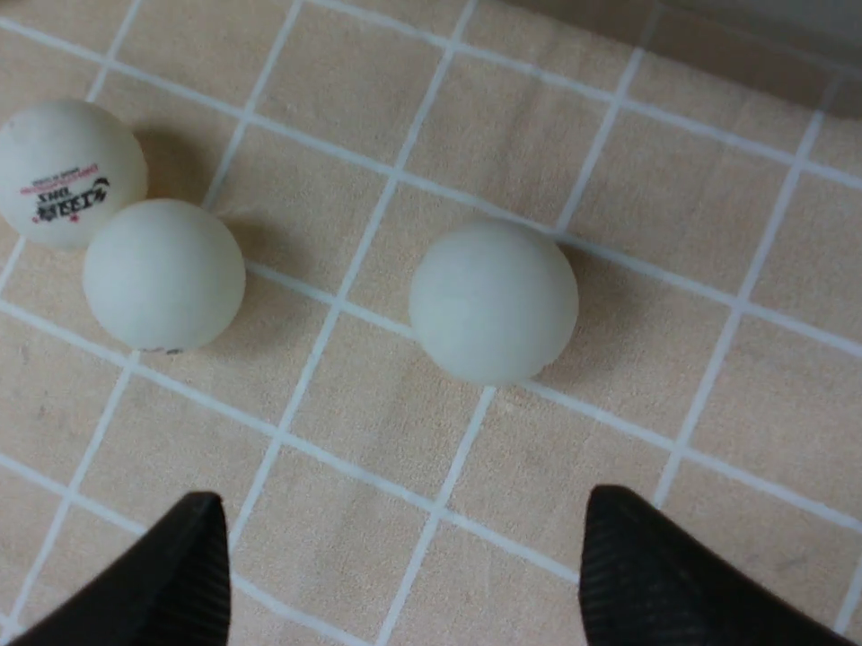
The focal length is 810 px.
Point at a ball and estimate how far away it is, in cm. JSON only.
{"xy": [66, 171], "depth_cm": 20.2}
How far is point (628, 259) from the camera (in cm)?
21.1
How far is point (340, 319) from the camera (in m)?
0.222
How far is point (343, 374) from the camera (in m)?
0.220
